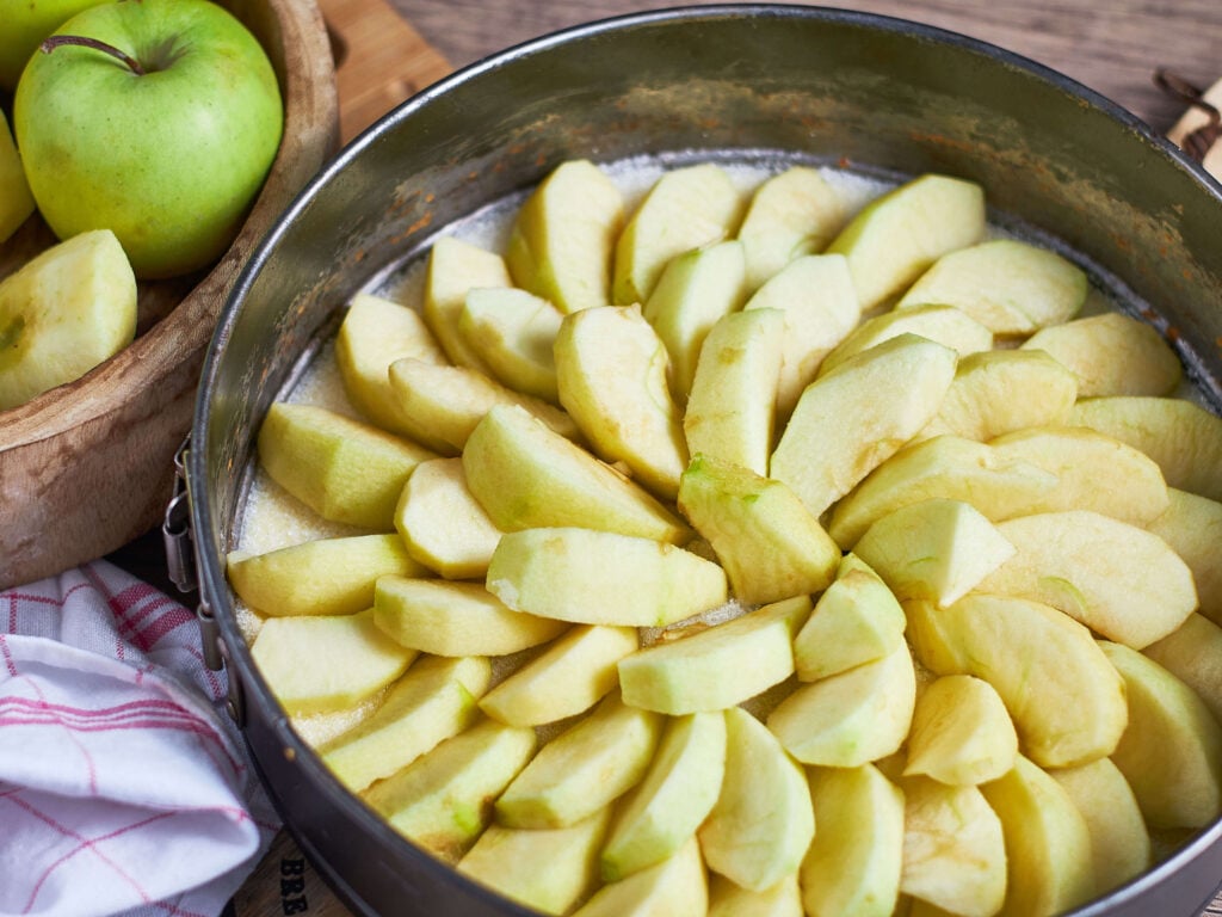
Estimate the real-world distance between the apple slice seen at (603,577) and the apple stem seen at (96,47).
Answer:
211 mm
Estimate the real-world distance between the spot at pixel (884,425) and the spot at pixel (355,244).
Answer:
168 mm
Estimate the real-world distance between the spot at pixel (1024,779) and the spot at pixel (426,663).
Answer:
150 mm
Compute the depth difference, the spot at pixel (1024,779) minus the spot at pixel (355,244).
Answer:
-107 mm
